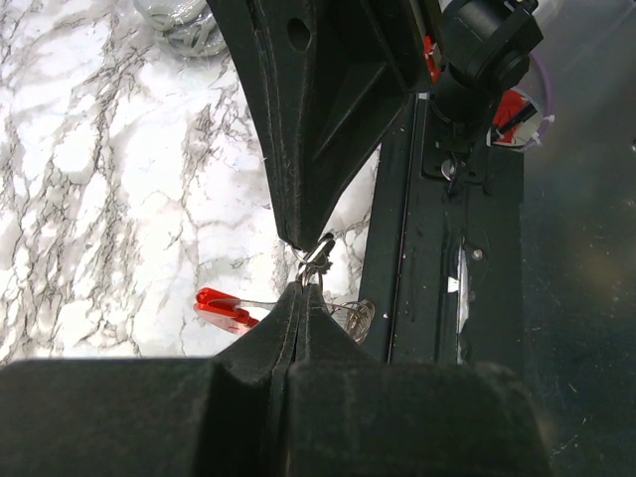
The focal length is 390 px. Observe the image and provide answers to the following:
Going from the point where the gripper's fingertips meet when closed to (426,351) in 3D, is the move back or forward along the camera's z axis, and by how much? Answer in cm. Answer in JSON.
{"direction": "forward", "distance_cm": 21.4}

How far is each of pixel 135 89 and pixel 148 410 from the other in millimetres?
516

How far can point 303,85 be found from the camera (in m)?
0.13

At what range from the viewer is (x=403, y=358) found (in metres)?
0.36

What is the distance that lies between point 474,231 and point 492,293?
68mm

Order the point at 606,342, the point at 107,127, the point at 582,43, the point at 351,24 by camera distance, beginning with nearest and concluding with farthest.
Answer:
the point at 351,24
the point at 606,342
the point at 107,127
the point at 582,43

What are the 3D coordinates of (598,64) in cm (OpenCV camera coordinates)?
(36.1, -23.3, 50.0)

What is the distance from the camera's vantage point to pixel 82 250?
15.19 inches

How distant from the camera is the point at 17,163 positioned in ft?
1.37

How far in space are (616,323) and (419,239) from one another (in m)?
0.21

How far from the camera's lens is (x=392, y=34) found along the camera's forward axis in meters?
0.14

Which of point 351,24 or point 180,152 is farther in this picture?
point 180,152

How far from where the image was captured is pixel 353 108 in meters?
0.15

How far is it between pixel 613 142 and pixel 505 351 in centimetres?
29.5

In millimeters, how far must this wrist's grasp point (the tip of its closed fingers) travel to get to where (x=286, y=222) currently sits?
29

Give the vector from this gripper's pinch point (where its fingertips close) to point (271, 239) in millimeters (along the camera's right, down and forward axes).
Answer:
(-43, -22, 248)

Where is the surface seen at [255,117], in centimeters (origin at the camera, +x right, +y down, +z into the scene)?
(-2.4, -4.7, 14.5)

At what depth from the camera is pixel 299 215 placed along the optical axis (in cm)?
15.1

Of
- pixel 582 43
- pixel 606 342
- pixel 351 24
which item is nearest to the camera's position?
pixel 351 24

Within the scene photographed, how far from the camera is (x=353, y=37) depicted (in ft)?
0.46

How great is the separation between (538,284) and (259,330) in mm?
375

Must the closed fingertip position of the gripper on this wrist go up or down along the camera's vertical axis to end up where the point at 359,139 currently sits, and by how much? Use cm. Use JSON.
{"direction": "up", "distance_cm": 6.3}

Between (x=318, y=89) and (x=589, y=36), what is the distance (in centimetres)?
57.1

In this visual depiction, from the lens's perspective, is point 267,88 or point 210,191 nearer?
point 267,88

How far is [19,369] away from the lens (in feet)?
0.11

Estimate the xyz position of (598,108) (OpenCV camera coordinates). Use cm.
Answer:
(34.2, -16.5, 47.3)

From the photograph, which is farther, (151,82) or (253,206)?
(151,82)
